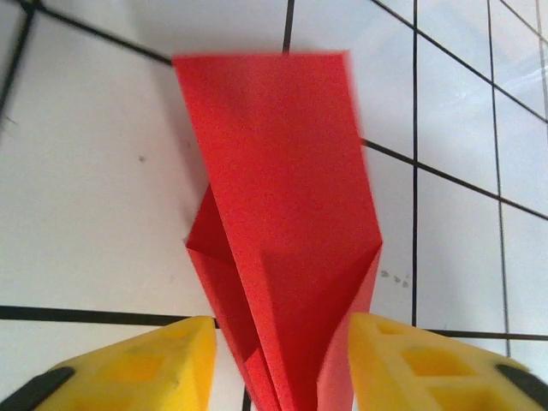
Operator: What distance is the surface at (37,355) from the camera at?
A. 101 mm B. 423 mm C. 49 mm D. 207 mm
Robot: A. 101 mm
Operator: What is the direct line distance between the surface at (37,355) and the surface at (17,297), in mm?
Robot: 19 mm
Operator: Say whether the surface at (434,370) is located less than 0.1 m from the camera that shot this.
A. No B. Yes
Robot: B. Yes
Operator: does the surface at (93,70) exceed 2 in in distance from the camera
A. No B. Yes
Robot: B. Yes
